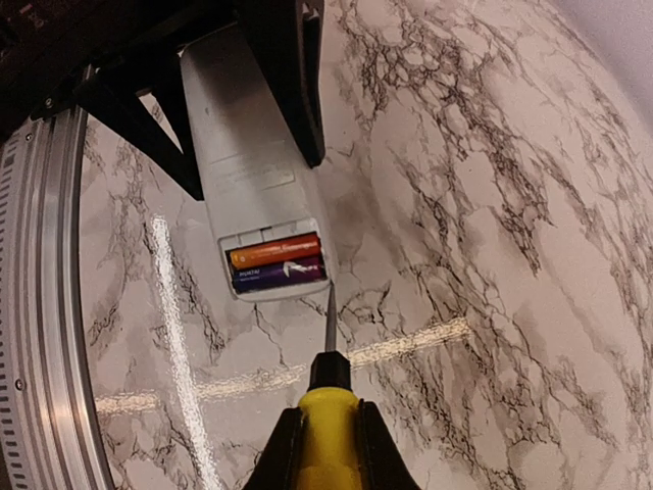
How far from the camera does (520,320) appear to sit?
9.82 inches

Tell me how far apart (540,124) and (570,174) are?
6.4 cm

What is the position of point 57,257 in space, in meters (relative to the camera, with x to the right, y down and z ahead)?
(-0.240, 0.014, 0.263)

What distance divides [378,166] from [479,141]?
0.356 ft

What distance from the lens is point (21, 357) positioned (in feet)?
0.756

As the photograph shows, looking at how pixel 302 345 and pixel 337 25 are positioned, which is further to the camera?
pixel 337 25

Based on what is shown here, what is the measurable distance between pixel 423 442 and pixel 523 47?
1.530ft

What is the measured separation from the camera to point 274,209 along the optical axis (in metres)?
0.149

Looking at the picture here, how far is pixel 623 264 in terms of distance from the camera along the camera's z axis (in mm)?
264

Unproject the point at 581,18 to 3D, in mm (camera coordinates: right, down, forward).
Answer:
(438, -373, 389)

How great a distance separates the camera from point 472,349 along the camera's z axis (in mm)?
243

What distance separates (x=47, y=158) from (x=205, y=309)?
0.850 feet

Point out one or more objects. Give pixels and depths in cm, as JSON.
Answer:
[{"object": "yellow-handled screwdriver", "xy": [330, 407], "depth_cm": 8.8}]

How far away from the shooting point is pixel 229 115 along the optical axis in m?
0.144

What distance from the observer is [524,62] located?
1.142 feet

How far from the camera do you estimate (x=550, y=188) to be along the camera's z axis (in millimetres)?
289

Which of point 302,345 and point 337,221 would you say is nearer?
point 302,345

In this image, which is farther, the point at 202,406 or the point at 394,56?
the point at 394,56
